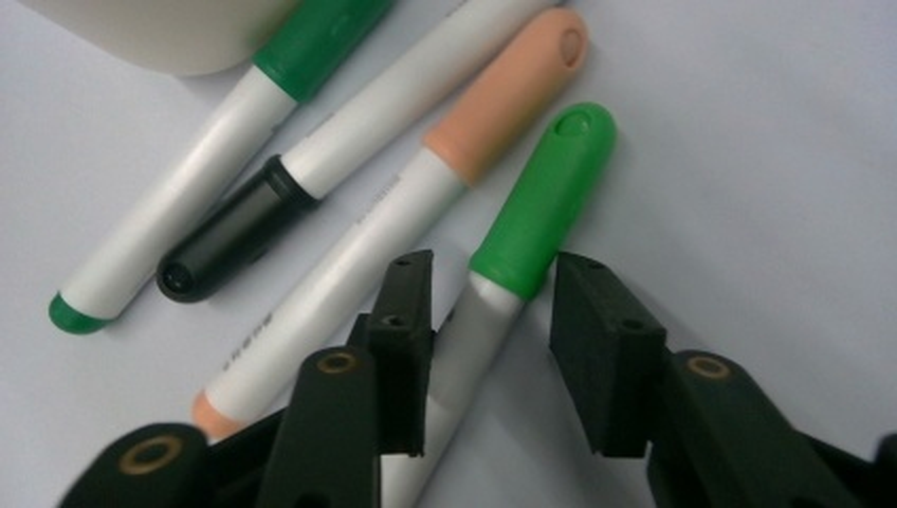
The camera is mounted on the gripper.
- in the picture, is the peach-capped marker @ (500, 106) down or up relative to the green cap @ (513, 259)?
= up
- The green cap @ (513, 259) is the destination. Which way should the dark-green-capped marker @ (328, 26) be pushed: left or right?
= right
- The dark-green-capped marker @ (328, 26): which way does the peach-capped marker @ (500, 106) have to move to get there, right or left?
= left
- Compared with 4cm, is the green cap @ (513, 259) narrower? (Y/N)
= Y
